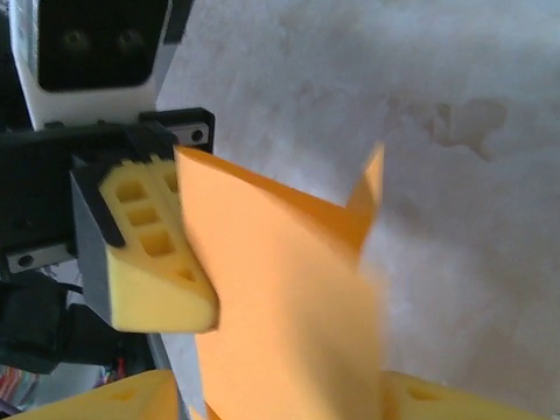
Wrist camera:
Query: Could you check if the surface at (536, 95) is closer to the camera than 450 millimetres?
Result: Yes
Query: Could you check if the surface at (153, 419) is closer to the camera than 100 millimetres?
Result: Yes
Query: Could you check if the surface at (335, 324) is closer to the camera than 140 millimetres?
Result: Yes
